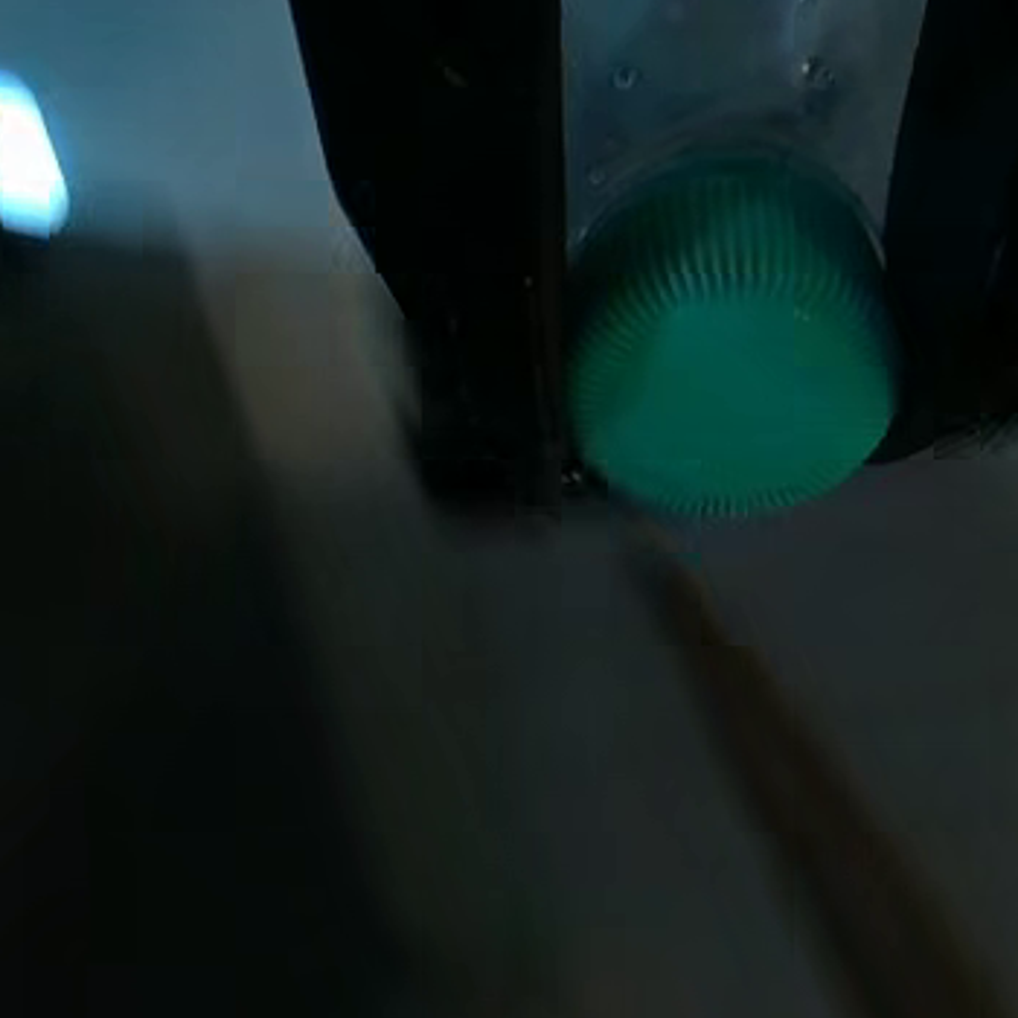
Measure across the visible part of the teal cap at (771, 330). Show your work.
True span ≈ 2.4 cm
Edge pixels: (565, 330), (891, 330)
Span in pixels = 891 - 565 = 326 px
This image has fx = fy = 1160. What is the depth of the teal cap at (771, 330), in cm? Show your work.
Depth = focal length * true span / span in pixels = 1160 * 2.4 / 326 = 8.5 cm
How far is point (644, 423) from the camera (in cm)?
8.8
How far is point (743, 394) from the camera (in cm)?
8.6
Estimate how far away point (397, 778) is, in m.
0.842
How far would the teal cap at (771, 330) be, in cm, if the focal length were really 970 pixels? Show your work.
Depth = focal length * true span / span in pixels = 970 * 2.4 / 326 = 7.1 cm
